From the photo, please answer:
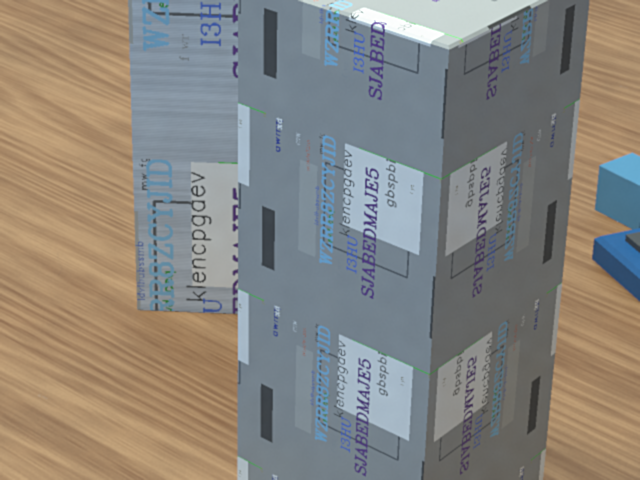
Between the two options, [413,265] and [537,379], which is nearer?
[413,265]

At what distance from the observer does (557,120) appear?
1.840 feet

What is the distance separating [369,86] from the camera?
0.524 m

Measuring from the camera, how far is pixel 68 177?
87.3cm

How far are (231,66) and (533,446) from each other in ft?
0.637

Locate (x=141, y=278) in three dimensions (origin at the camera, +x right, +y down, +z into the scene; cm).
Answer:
(-7.2, 1.6, 76.2)

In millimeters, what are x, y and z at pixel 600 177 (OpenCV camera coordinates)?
(127, -28, 847)

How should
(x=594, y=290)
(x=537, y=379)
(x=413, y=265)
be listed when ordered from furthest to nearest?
1. (x=594, y=290)
2. (x=537, y=379)
3. (x=413, y=265)

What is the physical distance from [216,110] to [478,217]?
20.6 centimetres

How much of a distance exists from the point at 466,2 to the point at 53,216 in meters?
0.355

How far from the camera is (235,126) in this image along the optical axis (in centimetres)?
72.7

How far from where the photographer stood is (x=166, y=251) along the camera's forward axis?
75.5cm

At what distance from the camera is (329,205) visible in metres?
0.551

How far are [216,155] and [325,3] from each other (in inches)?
8.48

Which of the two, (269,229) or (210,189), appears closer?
(269,229)

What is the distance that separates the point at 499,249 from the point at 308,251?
0.057 metres

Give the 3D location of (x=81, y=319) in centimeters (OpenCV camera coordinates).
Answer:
(-9.7, 3.2, 76.3)

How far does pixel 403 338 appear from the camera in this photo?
0.552 metres

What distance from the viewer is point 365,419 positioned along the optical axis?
57.5 centimetres

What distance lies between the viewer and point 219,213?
2.447 feet

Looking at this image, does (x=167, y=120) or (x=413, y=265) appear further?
(x=167, y=120)

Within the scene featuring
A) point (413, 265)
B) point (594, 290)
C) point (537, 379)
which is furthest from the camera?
point (594, 290)
